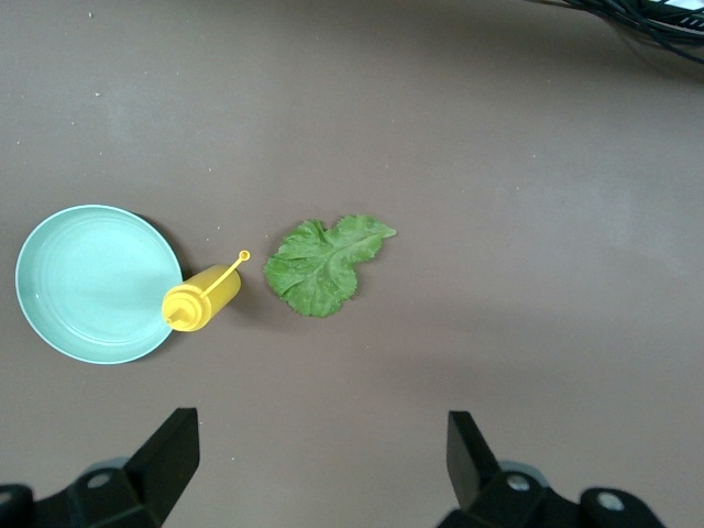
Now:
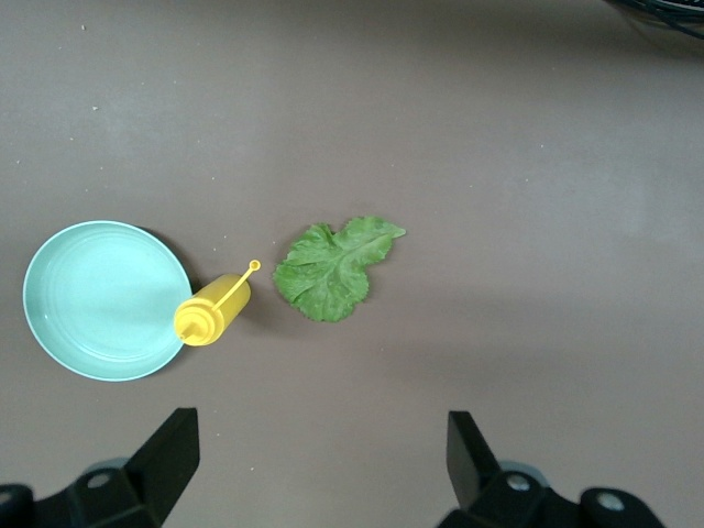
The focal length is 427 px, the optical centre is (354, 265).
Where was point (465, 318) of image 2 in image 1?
[451, 320]
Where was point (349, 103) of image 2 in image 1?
[347, 104]
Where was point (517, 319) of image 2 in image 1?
[502, 324]
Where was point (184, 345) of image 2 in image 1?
[172, 332]
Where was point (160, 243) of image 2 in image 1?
[153, 230]
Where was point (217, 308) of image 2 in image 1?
[205, 295]
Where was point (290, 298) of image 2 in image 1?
[280, 291]
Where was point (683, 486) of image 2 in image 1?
[656, 497]
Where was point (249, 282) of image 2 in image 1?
[239, 272]
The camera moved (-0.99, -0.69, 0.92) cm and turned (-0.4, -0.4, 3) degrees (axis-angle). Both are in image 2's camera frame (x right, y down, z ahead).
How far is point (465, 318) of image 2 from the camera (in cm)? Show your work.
Same point in image 1: (451, 320)
Lens distortion: small
Corrected for the turn = (451, 320) rotated by (0.4, 0.4, -3) degrees = (457, 312)
Parallax in x = 457 - 465 = -8 px, too small to triangulate
Depth: about 56.3 cm
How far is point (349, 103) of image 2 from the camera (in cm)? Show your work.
Same point in image 1: (347, 104)
Lens distortion: small
Corrected for the turn = (347, 104) rotated by (0.4, 0.4, -3) degrees = (341, 101)
Parallax in x = 341 - 349 = -8 px, too small to triangulate
Depth: about 51.3 cm
